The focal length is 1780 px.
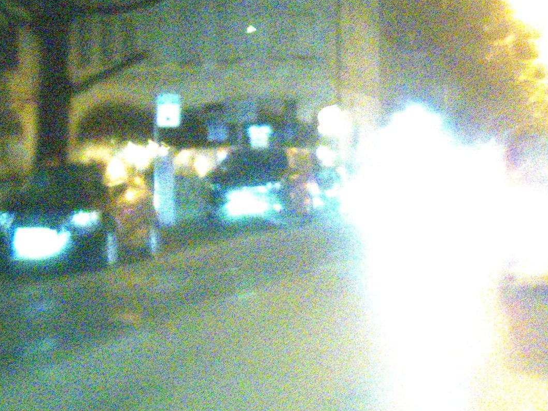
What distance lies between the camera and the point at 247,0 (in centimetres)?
6702

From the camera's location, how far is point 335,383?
40.8 ft

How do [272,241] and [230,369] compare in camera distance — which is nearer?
[230,369]

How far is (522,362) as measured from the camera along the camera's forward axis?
1373 centimetres

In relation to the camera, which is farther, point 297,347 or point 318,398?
point 297,347

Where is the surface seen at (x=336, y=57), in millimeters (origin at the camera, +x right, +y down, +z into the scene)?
(2373, -5605, 67545)

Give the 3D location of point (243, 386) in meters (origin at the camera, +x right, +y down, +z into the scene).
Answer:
(-0.21, 1.24, 12.24)

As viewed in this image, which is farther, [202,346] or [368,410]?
[202,346]

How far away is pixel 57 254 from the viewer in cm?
2520

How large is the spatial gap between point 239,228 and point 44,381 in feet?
92.0

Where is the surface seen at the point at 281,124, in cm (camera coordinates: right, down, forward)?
(27, -296, 6494)

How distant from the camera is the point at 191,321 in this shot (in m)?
16.9

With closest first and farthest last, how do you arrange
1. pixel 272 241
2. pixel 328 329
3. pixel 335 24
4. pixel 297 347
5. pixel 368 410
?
pixel 368 410 → pixel 297 347 → pixel 328 329 → pixel 272 241 → pixel 335 24

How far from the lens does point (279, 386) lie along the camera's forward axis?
12291mm

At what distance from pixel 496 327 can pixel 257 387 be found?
202 inches

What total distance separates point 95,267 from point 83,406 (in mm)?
13974

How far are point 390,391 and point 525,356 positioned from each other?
250 centimetres

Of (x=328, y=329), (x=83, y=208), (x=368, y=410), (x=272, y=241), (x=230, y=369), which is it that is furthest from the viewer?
(x=272, y=241)

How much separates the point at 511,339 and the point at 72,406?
521cm

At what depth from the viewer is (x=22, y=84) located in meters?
69.4

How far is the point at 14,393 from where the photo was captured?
12.1 metres

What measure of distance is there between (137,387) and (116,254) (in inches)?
525

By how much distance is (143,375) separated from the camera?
12838 mm
